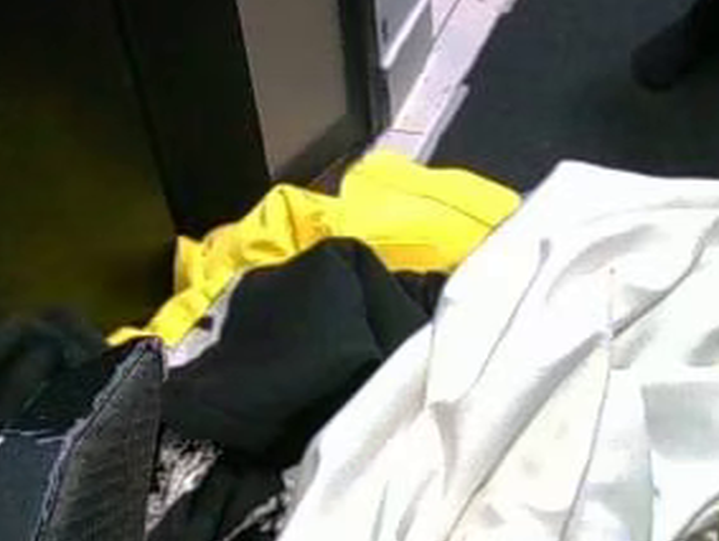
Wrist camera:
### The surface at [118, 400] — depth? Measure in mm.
Approximately 96 mm.

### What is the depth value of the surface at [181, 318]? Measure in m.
Roughly 0.445 m from the viewpoint.

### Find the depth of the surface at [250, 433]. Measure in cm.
Roughly 28.8 cm from the viewpoint.

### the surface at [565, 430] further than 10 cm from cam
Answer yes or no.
yes

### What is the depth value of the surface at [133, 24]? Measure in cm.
Roughly 44.0 cm.

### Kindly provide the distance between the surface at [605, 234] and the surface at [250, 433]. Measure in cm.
They're about 11.5 cm apart.

